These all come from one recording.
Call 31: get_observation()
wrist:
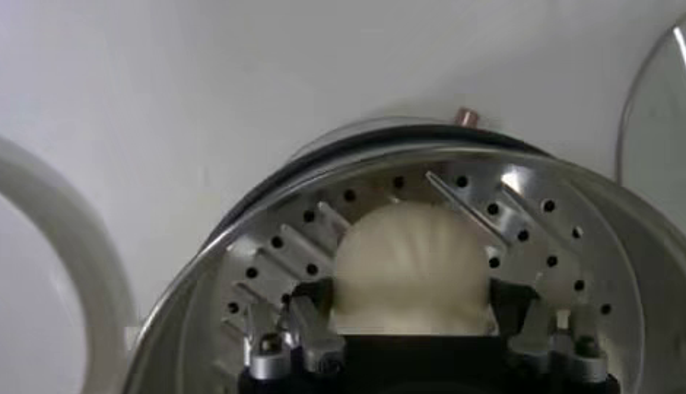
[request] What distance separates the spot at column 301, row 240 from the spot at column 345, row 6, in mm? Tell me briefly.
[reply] Estimated: 209 mm.
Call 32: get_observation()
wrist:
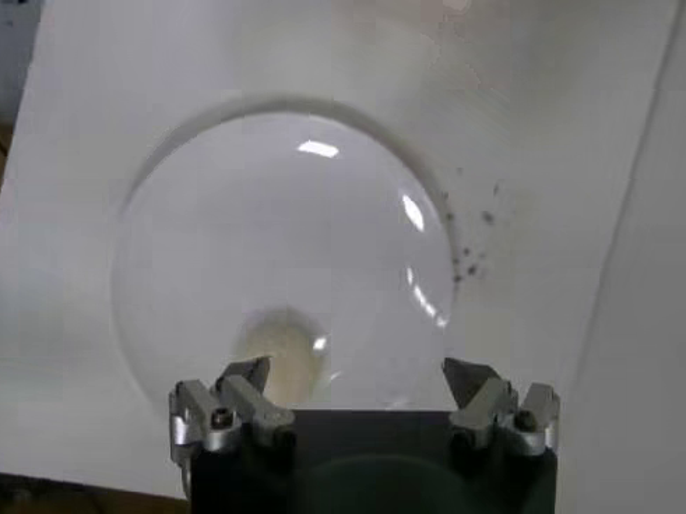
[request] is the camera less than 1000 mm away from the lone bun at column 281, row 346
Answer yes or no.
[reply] Yes
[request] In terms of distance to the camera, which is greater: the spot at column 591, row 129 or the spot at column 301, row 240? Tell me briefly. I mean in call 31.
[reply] Farther: the spot at column 591, row 129
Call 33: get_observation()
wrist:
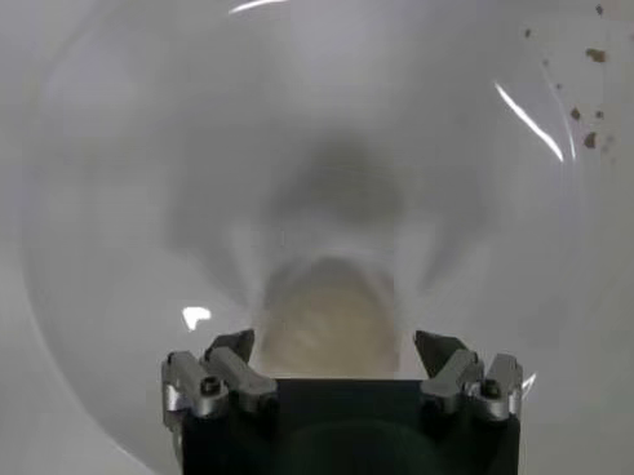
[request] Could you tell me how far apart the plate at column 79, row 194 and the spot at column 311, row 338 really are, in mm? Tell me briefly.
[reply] It's about 152 mm.
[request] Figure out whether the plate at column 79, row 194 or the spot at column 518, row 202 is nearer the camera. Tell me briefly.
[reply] The plate at column 79, row 194.
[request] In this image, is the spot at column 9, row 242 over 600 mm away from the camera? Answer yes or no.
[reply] No
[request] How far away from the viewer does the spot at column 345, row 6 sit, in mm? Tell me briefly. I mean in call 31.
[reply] Close to 378 mm.
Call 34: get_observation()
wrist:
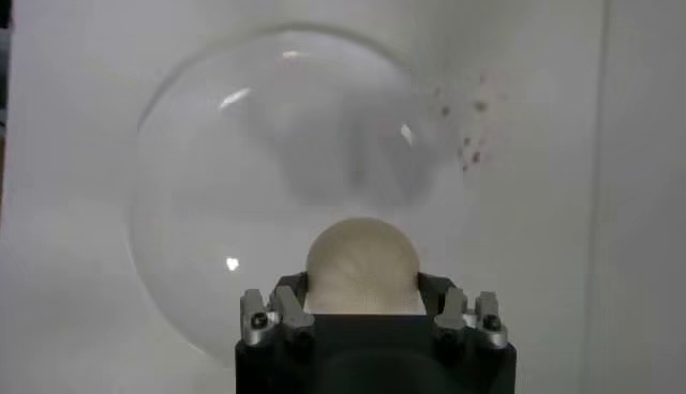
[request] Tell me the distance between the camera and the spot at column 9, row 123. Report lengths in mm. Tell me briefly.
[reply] Estimated at 305 mm.
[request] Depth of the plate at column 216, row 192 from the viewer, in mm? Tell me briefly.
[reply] About 330 mm.
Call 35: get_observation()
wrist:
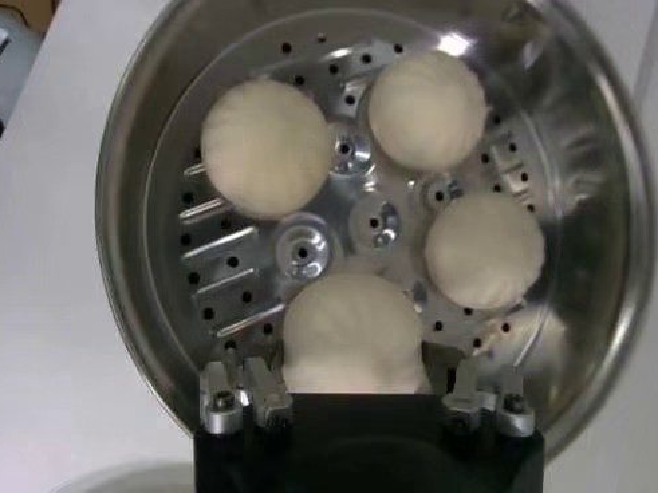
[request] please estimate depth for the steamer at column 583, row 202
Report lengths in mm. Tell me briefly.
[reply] 280 mm.
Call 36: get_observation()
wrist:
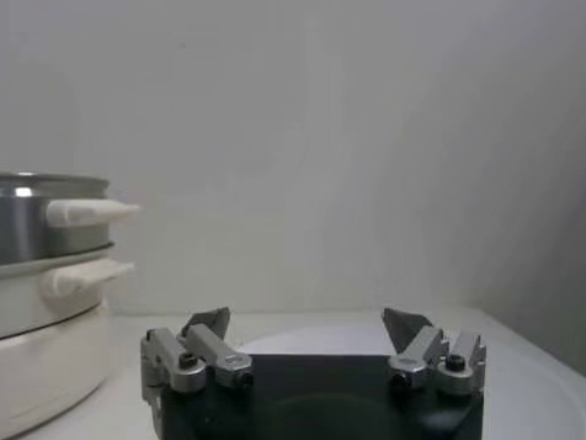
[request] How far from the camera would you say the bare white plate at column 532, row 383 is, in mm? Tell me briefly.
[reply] Its depth is about 346 mm.
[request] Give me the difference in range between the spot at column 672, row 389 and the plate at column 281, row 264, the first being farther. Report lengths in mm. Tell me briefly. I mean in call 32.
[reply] 96 mm.
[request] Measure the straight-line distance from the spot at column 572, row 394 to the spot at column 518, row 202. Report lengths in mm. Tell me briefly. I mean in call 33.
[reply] Somewhere around 139 mm.
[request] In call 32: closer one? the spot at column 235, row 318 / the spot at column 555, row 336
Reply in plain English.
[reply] The spot at column 235, row 318, by the look of it.
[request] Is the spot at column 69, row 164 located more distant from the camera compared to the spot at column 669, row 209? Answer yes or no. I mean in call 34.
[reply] No
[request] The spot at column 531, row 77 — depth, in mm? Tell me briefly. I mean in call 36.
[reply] I'd estimate 669 mm.
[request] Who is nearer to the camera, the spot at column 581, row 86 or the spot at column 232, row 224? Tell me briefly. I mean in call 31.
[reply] That would be the spot at column 232, row 224.
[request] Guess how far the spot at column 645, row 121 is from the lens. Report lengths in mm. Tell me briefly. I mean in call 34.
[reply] It's 415 mm away.
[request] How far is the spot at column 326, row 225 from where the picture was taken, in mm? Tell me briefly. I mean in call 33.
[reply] I'd say 256 mm.
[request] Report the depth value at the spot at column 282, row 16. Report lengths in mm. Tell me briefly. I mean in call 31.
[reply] Roughly 380 mm from the viewpoint.
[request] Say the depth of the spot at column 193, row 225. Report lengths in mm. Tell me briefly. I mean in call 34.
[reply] It's 324 mm away.
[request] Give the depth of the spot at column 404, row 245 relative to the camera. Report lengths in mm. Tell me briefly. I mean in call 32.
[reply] Estimated at 447 mm.
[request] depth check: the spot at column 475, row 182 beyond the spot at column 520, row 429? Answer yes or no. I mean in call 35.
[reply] Yes
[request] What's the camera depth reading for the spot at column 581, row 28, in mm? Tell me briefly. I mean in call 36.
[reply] Looks like 661 mm.
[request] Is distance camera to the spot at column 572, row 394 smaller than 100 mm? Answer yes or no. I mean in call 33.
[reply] No
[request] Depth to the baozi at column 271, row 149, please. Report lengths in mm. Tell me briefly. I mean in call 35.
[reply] 230 mm, roughly.
